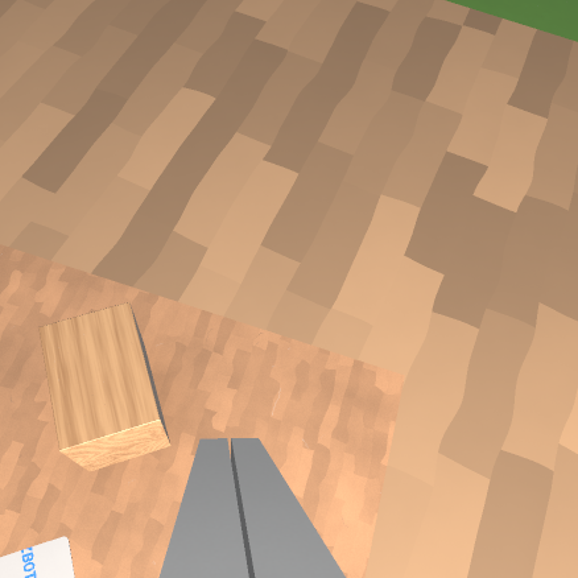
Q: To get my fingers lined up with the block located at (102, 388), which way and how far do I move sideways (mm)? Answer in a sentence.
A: The side-to-side move that centers the gripper on the block located at (102, 388) is 57 mm to the left.
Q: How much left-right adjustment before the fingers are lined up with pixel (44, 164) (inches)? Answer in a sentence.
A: Lining my fingers up with pixel (44, 164) takes a sideways move of 5.2 in to the left.
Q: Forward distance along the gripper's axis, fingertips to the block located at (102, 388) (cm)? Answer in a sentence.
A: Looking down the gripper's axis, the fingertips are behind the block located at (102, 388) by 16.3 cm.
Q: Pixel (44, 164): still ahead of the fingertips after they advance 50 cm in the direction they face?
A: nope
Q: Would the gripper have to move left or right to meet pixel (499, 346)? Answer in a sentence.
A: In the photo, pixel (499, 346) is found to the right of the gripper.
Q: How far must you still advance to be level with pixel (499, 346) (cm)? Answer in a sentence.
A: Counting only the direction the gripper points, pixel (499, 346) is ahead of the jaw tips by 24.3 cm.
